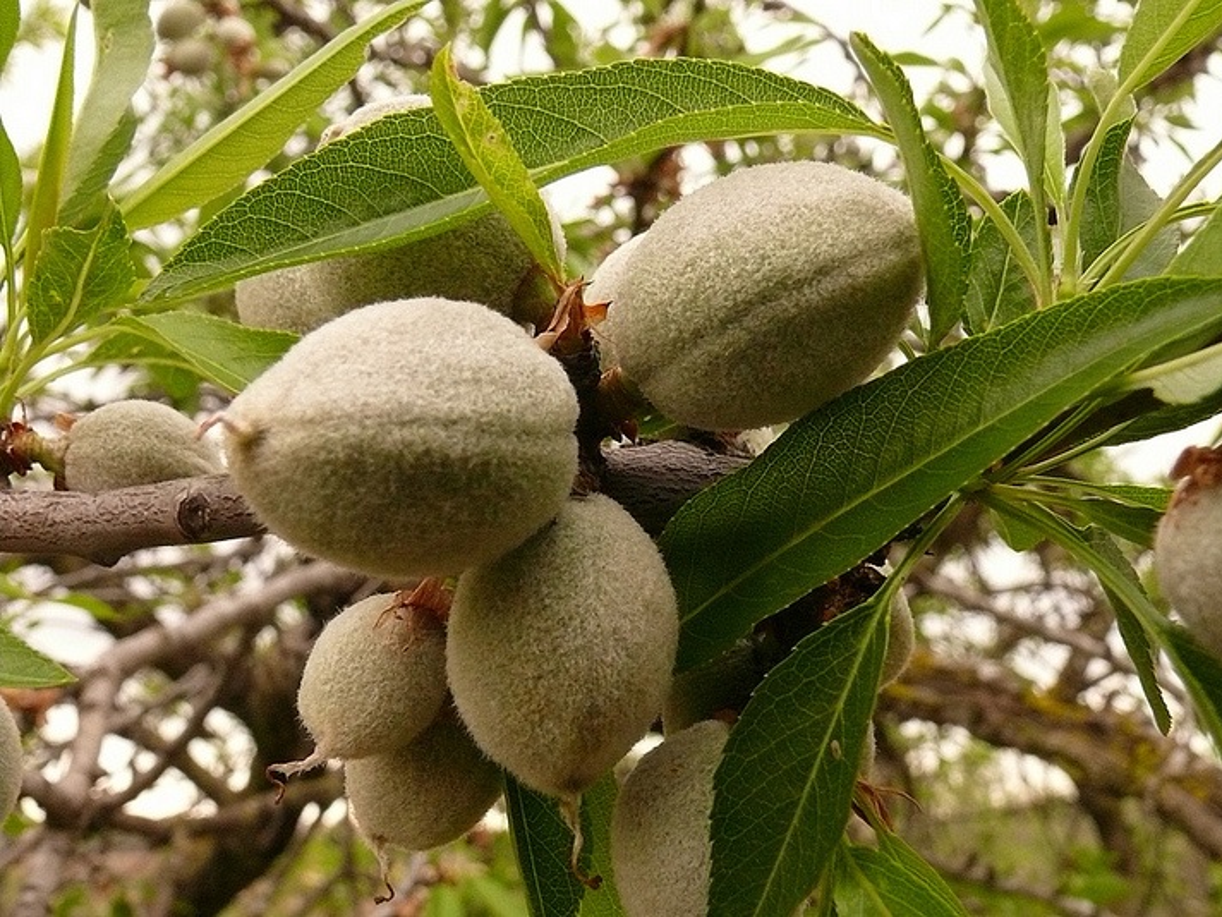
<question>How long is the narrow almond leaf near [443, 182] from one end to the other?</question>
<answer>7.7 centimeters</answer>
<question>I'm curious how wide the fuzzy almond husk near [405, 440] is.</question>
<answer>2.5 centimeters</answer>
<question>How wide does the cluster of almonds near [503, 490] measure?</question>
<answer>6.1 centimeters</answer>
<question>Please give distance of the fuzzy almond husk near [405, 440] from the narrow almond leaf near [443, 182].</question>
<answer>4.3 centimeters</answer>
